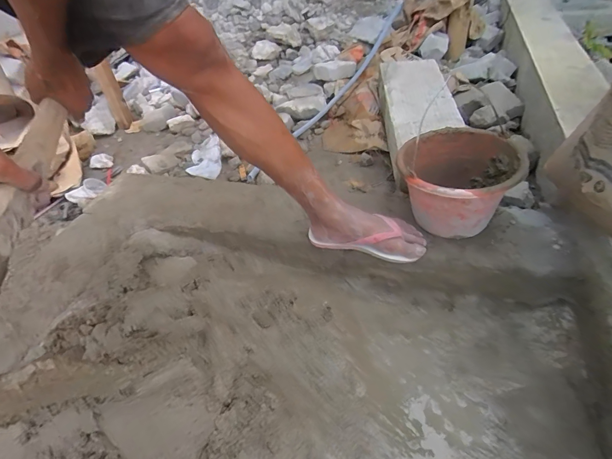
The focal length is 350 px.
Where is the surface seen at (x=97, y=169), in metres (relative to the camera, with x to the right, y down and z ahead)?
(-0.741, -0.215, 1.247)

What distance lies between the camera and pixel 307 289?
0.821 metres

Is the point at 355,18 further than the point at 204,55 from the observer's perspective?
Yes

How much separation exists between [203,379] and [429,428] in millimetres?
396

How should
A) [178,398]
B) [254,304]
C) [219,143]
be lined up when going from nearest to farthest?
[178,398] < [254,304] < [219,143]

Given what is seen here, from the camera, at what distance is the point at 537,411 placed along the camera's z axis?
595mm

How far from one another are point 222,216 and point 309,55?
96.3cm

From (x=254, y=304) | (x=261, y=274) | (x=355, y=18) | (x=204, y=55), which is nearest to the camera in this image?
(x=204, y=55)

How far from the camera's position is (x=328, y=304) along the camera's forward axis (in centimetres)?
79.0

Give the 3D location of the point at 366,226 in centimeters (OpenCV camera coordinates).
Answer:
(12.2, -0.6, 70.4)

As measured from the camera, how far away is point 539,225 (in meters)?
0.755

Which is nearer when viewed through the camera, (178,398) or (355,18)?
(178,398)

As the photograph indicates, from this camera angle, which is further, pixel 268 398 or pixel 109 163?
pixel 109 163

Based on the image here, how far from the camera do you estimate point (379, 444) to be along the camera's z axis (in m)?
0.589

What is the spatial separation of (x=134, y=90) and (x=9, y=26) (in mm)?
830

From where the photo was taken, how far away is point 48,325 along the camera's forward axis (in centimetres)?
71.8

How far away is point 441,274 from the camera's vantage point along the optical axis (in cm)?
72.8

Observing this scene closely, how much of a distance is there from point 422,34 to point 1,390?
5.254ft

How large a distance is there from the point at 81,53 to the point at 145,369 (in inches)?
16.48

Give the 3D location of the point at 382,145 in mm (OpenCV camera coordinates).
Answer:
(231, -254, 1058)

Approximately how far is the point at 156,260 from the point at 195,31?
0.594 meters

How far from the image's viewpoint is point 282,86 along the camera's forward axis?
141.8cm

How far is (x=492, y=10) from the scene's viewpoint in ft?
5.047
